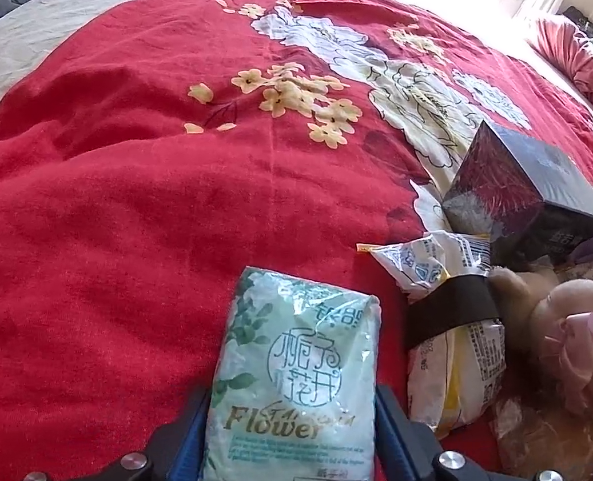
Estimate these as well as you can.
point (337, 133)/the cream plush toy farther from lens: point (337, 133)
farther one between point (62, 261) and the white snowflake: Not in frame
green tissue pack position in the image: (293, 406)
